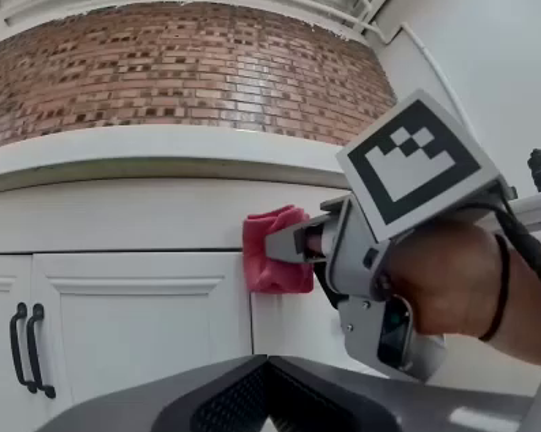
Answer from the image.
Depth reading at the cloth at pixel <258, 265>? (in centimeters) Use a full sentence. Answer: As far as I can tell, the cloth at pixel <258, 265> is 21.4 centimetres from the camera.
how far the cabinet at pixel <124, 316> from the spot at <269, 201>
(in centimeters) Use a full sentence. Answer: The 3D distance between the cabinet at pixel <124, 316> and the spot at <269, 201> comes to 23.3 centimetres.
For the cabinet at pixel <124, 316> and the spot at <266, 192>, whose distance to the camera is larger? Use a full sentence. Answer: In terms of distance to the camera, between the cabinet at pixel <124, 316> and the spot at <266, 192> the larger belongs to the spot at <266, 192>.
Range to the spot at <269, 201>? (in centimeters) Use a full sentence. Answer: The distance from the camera to the spot at <269, 201> is 27.9 centimetres.
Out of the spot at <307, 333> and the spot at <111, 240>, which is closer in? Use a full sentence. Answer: For the spot at <307, 333> versus the spot at <111, 240>, closer to the camera is the spot at <111, 240>.
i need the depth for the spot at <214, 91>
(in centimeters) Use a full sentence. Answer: The distance from the camera to the spot at <214, 91> comes out to 87.9 centimetres.
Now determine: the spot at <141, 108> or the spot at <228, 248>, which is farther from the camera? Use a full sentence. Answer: From the camera's viewpoint, the farther of the spot at <141, 108> and the spot at <228, 248> is the spot at <141, 108>.
